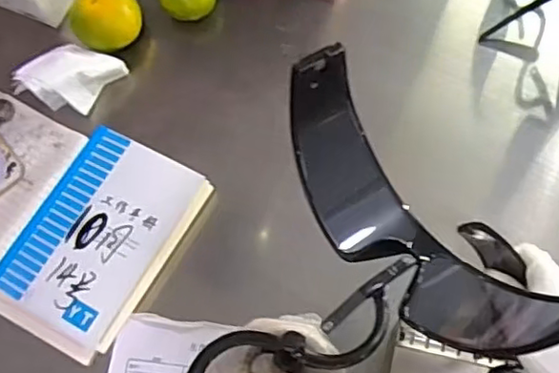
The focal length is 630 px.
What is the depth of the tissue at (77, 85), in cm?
58.1
